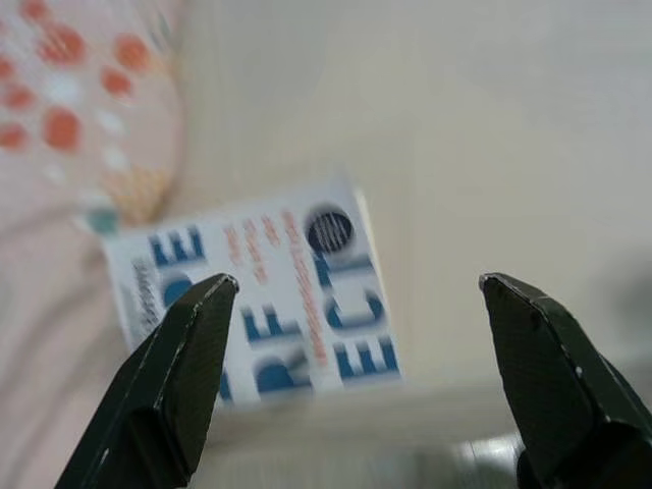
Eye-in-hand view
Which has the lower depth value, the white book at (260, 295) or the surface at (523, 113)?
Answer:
The white book at (260, 295) is nearer the lens.
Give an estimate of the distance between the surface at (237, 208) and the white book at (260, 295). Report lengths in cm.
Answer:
approx 6.6 centimetres
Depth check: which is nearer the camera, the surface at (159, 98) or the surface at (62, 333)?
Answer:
Pretty sure it's the surface at (62, 333).
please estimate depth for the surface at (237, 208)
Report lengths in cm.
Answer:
Depth: 30.2 centimetres.
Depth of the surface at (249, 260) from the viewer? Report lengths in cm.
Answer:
Depth: 30.1 centimetres.
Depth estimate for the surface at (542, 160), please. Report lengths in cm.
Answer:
Roughly 32.6 centimetres from the viewpoint.
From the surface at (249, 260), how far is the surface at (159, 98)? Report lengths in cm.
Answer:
It comes to 19.9 centimetres.
